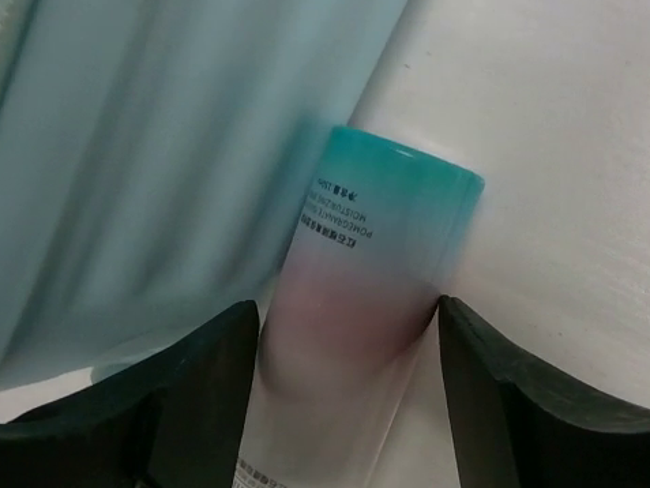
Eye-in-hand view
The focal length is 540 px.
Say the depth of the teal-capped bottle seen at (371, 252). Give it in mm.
130
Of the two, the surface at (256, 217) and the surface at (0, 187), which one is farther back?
surface at (256, 217)
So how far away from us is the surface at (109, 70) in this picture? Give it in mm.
87
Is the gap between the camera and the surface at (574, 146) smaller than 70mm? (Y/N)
N
